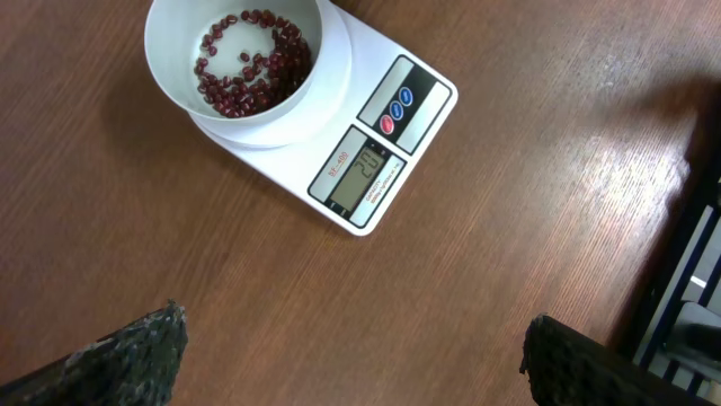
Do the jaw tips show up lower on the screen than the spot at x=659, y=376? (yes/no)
no
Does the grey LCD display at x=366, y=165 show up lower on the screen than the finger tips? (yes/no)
no
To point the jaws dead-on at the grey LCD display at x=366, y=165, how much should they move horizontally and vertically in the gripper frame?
0.005 metres to the right / 0.032 metres down
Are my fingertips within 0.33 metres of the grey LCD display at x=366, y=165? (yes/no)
yes
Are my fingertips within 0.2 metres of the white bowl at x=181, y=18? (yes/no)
no
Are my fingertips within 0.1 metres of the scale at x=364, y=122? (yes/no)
no
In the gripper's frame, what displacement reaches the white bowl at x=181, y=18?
0.130 metres to the left / 0.077 metres up / 0.224 metres forward
